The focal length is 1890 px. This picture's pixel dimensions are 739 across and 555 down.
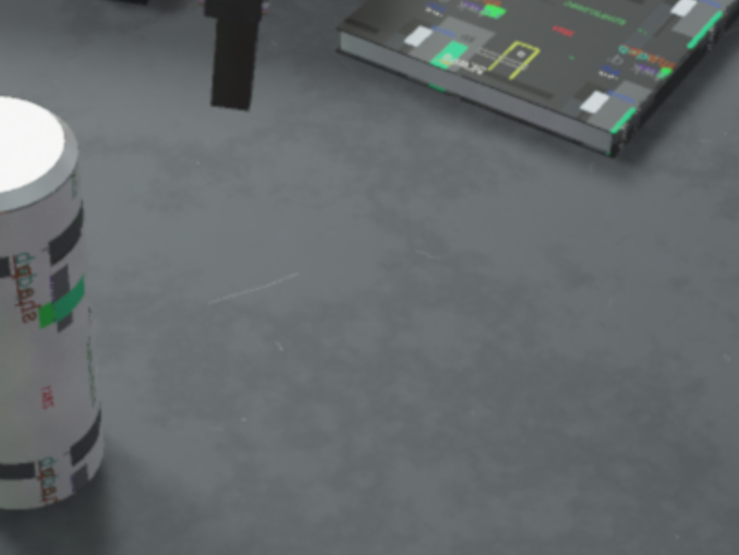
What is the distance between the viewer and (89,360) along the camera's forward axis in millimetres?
589

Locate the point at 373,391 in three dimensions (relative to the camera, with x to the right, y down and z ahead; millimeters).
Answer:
(1, 40, 659)

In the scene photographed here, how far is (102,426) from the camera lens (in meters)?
0.622

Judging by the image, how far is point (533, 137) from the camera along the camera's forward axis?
0.770 metres

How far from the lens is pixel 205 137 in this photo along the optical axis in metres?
0.764

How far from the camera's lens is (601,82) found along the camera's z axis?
77.9 centimetres

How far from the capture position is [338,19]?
0.829 metres

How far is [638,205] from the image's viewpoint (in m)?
0.740

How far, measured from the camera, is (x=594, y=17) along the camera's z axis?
0.813m

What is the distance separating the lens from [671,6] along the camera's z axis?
821 millimetres
